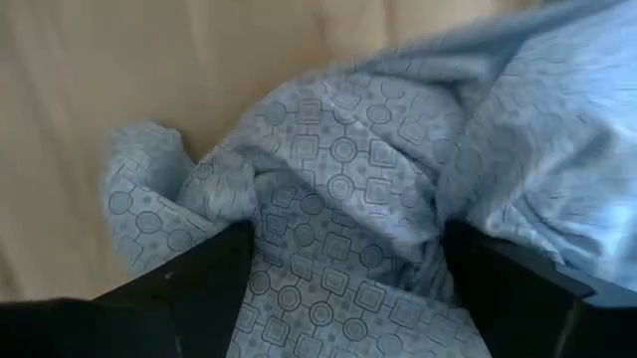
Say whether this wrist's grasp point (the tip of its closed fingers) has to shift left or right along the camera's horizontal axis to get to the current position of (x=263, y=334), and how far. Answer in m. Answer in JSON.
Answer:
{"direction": "left", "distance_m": 0.029}

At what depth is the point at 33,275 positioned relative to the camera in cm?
13.4

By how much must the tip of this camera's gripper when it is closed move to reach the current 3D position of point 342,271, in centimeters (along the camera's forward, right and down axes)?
(-1.1, -0.5, 0.9)

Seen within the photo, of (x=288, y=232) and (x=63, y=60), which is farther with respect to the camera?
(x=63, y=60)

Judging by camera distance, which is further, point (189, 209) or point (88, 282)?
point (88, 282)

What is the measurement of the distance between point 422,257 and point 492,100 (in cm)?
5.2

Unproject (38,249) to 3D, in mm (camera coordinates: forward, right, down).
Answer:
(133, -119, 28)

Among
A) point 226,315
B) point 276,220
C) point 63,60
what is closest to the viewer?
point 226,315

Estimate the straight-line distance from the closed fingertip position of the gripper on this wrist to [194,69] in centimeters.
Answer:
9.8

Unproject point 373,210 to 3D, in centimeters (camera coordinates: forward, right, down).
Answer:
(9.7, 1.5, 0.9)

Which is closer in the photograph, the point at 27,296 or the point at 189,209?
the point at 189,209

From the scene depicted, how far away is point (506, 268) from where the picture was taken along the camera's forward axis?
0.250ft

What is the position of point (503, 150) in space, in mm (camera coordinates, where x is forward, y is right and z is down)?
(92, 52, -9)

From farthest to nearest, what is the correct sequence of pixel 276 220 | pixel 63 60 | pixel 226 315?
pixel 63 60, pixel 276 220, pixel 226 315

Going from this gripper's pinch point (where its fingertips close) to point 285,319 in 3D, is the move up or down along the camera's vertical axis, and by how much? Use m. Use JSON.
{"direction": "down", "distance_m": 0.024}

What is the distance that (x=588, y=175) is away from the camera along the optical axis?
88 mm

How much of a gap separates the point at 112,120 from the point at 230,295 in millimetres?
97

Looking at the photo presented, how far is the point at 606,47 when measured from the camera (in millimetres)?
95

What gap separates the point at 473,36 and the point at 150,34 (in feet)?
0.404

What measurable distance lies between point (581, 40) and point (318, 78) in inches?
3.16

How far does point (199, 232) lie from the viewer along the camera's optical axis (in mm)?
96

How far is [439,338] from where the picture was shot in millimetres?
94

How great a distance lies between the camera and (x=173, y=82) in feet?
0.447

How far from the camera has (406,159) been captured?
99mm

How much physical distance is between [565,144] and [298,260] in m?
0.083

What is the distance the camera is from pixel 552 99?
0.298 feet
